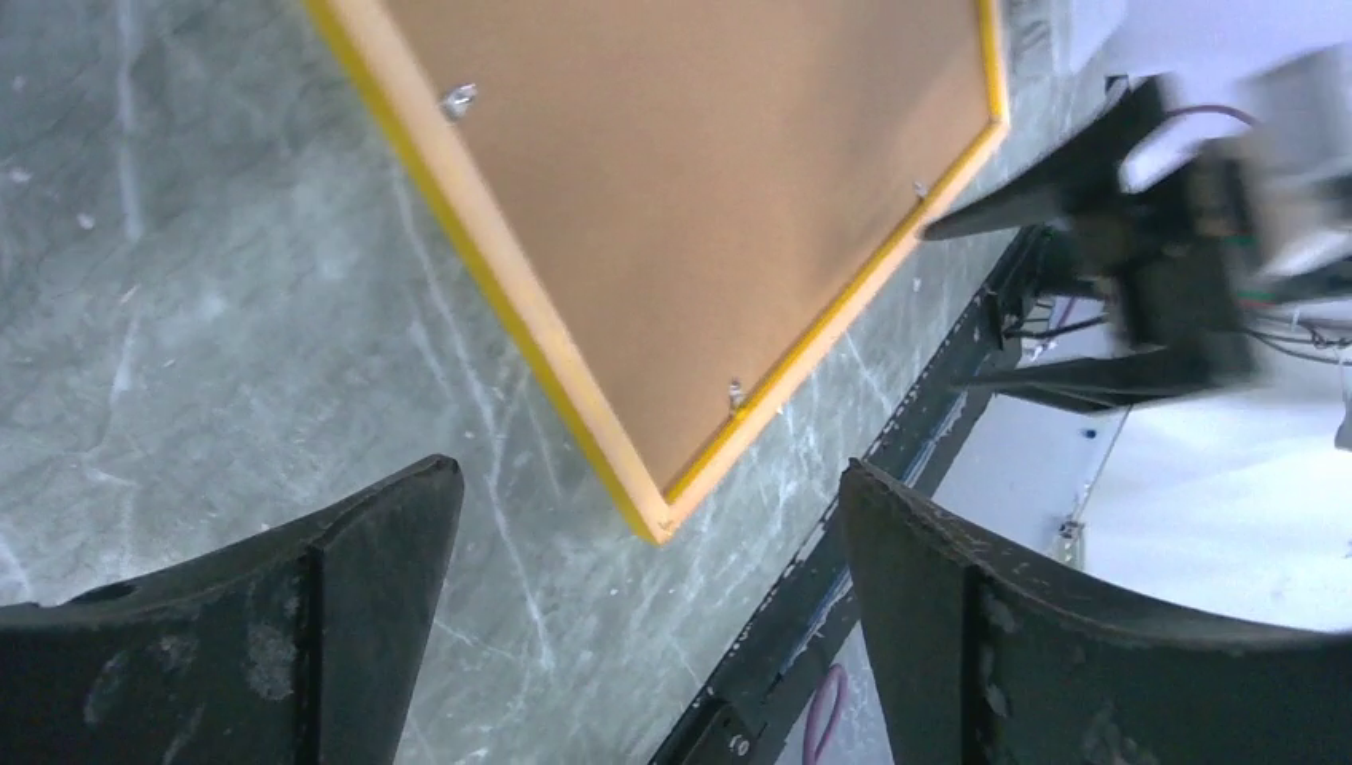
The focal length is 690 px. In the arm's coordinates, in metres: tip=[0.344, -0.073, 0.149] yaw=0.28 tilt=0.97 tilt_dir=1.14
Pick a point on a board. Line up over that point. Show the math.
Board: at (697, 163)
Where the gripper would land: (392, 371)
Error right in the image ≈ 0.152 m
Error up in the image ≈ 0.084 m
Image right, in the arm's axes = (cos(yaw), sin(yaw)) = (cos(0.28), sin(0.28)) = (0.961, 0.276)
Image up, in the arm's axes = (-sin(yaw), cos(yaw)) = (-0.276, 0.961)
Move = error right × image right + error up × image up = 0.152 × (0.961, 0.276) + 0.084 × (-0.276, 0.961) = (0.123, 0.123) m
New position = tip + move = (0.344, -0.073) + (0.123, 0.123) = (0.467, 0.050) m
Distance to move = √(0.123² + 0.123²) = 0.174 m
Lined up to begin with (within 0.02 m)? 0.174 ≥ 0.02, so no
